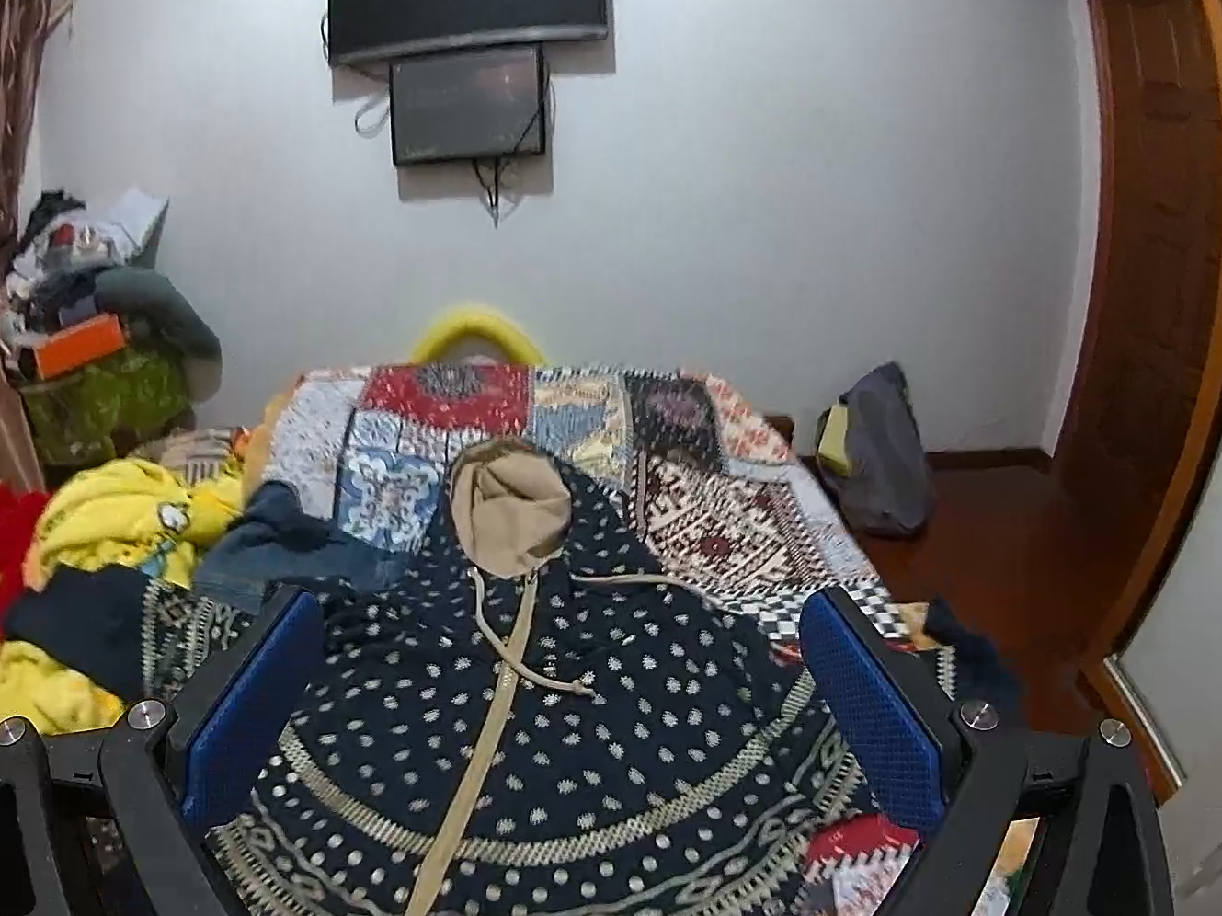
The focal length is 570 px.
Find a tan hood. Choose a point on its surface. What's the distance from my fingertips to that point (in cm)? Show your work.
Where the fingertips would meet: at (560, 592), depth ≈ 12.9 cm
Tan hood: at (509, 508), depth ≈ 57.4 cm
Forward = object depth - fingertip depth = 57.4 - 12.9 = 44.5 cm
Right of the fingertips ≈ -4.8 cm
Down from the fingertips ≈ 3.7 cm
Straight-line distance = √(forward² + right² + down²) = √(44.5² + (-4.8)² + 3.7²) = 44.9 cm
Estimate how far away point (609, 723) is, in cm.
35.4
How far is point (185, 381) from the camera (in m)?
1.597
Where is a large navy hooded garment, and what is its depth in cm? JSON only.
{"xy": [575, 729], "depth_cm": 34.9}
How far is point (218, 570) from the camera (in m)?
0.519
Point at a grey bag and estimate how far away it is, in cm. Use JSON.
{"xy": [878, 461], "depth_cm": 135.1}
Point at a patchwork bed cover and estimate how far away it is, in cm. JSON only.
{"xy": [721, 525], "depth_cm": 63.0}
